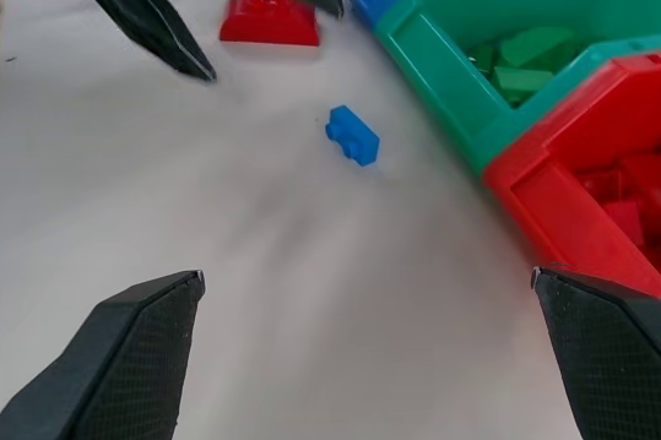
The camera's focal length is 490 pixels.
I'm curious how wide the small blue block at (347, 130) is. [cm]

1.6 centimetres

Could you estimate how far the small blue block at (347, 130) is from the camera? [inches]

9.5 inches

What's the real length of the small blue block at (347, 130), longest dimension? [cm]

3.3 centimetres

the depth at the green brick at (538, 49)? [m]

0.262 metres

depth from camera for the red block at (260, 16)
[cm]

29.2 centimetres

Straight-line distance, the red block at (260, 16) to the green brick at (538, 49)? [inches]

6.4 inches

